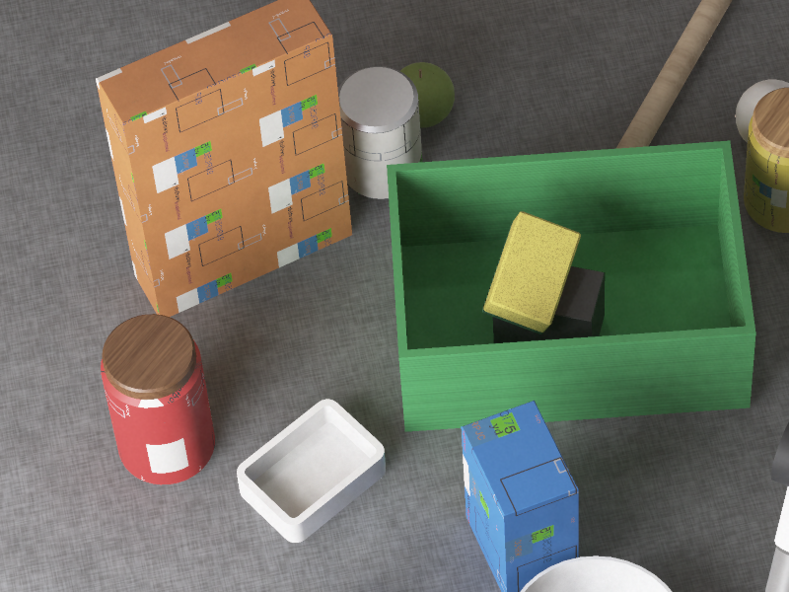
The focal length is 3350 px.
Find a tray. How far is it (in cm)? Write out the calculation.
Pixel: (311, 471)
Endpoints: (259, 512), (363, 428)
Apparent span = √((363 − 259)² + (512 − 428)²) = 134 px
Actual span ≈ 11.5 cm
Distance = focal length × actual span / apparent span = 3350 × 11.5 / 134 = 287.5 cm
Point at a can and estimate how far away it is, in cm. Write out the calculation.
Pixel: (378, 126)
Endpoints: (375, 66), (388, 197)
Apparent span = √((388 − 375)² + (197 − 66)²) = 132 px
Actual span ≈ 12.5 cm
Distance = focal length × actual span / apparent span = 3350 × 12.5 / 132 = 317.2 cm
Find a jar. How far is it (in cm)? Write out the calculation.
Pixel: (158, 399)
Endpoints: (109, 407), (206, 390)
Apparent span = √((206 − 109)² + (407 − 390)²) = 98 px
Actual span ≈ 8.3 cm
Distance = focal length × actual span / apparent span = 3350 × 8.3 / 98 = 283.7 cm
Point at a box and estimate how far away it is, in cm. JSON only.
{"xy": [519, 495], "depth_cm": 269.6}
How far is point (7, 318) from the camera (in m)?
3.00
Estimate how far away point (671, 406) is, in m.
2.90
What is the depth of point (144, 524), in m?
2.87
